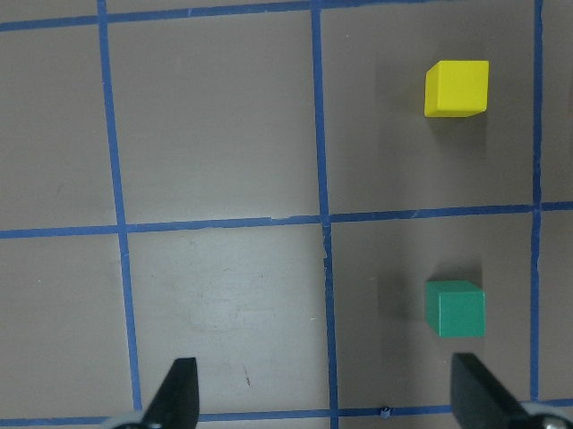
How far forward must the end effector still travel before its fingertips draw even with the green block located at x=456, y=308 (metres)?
0.271 metres
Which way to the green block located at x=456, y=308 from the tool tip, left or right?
Right
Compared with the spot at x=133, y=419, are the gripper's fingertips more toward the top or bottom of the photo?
Top
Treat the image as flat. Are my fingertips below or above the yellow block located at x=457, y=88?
Below
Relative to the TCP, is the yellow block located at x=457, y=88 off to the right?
Yes
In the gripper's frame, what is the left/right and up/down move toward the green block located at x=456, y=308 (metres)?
Right by 0.161 metres; down by 0.071 metres
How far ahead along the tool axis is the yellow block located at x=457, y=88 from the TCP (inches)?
10.9 inches
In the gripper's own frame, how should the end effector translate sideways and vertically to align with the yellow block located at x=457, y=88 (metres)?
Right by 0.154 metres; up by 0.156 metres
